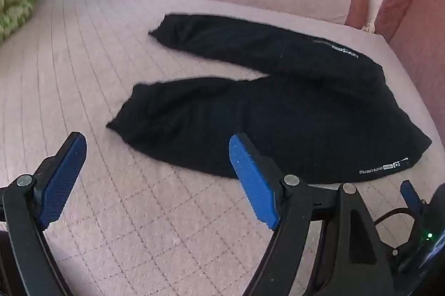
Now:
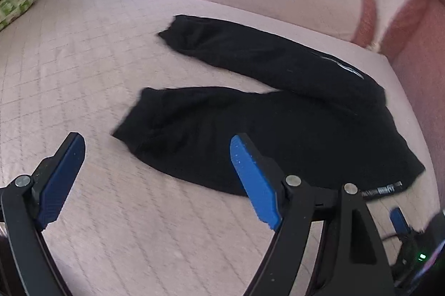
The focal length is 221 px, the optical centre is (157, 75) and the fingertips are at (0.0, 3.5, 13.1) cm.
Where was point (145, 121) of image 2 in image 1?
[139, 113]
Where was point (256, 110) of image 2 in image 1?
[250, 97]
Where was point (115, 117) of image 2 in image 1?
[111, 113]
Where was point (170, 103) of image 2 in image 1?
[162, 96]
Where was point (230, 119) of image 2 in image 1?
[223, 107]
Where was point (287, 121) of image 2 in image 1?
[282, 104]
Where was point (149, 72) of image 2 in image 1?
[142, 69]
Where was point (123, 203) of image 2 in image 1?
[121, 192]
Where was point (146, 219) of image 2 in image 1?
[143, 206]
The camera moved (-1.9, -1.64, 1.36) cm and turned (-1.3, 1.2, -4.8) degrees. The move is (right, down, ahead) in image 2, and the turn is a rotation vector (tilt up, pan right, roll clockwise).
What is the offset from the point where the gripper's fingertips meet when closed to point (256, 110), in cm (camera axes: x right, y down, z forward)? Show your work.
In image 1: (250, 97)
Lens distortion: too large to triangulate
Depth ≈ 30.4 cm
Right of the camera ≈ 14.8 cm
Down from the camera ≈ 5.3 cm
From the fingertips = (right, down, depth) - fingertips = (14.8, 5.3, 30.4) - (0.0, 3.5, 13.1) = (14.8, 1.8, 17.3) cm
Between the fingers? no
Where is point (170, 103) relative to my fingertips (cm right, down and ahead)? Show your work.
In image 1: (162, 96)
Lens distortion: small
Without the rotation = (162, 96) rotated by (1.3, -1.2, 4.8) degrees = (156, 91)
Shift in x = 156 - 170 = -14 px
Pixels from centre = 156 - 157 = -1 px
Depth = (focal length * move right - pixels from centre * move ahead) / shift = (221 * (-1.9) - (-1) * 1.36) / (-14) = (-419.9 - (-1.36)) / (-14) = -418.54 / (-14) = 29.9 cm
Right of the camera = (x - centre x) * depth / focal length = (170 - 157) * 29.9 / 221 = 1.8 cm
Down from the camera = (y - centre y) * depth / focal length = (103 - 75) * 29.9 / 221 = 3.8 cm
From the fingertips = (right, down, depth) - fingertips = (1.8, 3.8, 29.9) - (0.0, 3.5, 13.1) = (1.8, 0.3, 16.8) cm
Between the fingers? no
